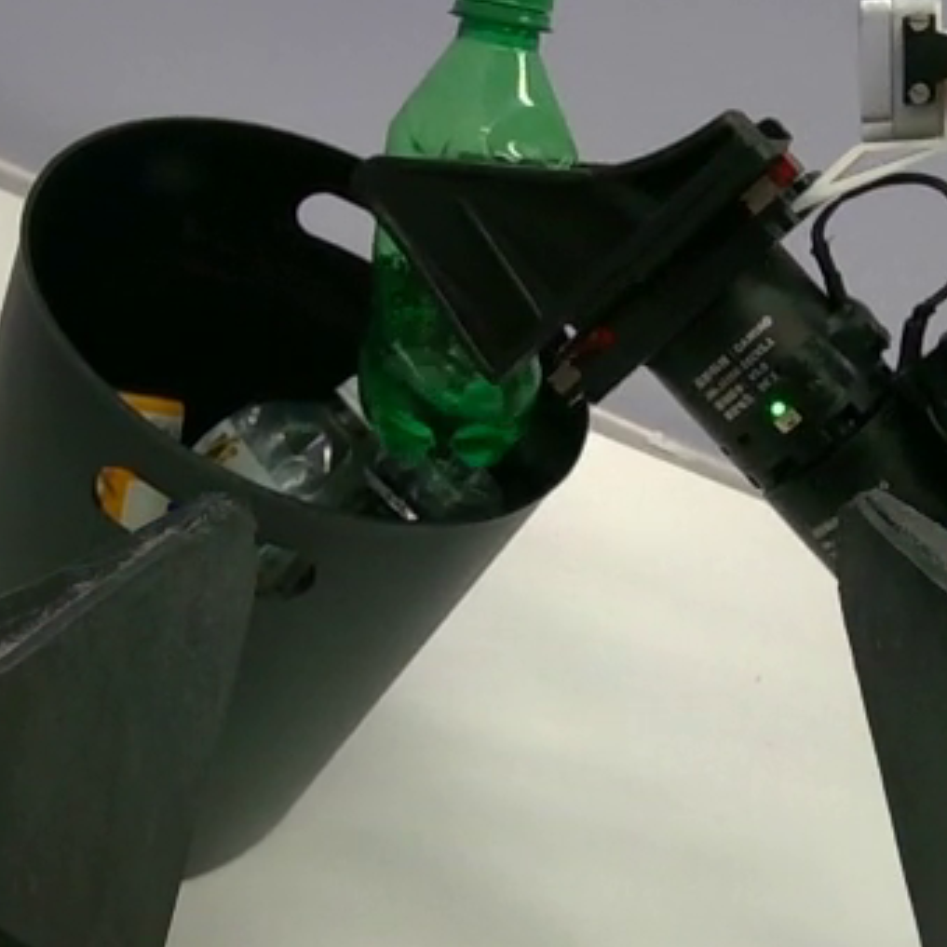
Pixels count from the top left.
The arm's lateral step to align the jaws with the bin at 169,277 is 15.9 cm to the left.
To reach the green bottle at 484,104, the hand has to go left.
The fingertips would draw level with the bin at 169,277 after a forward move of 22.5 cm.
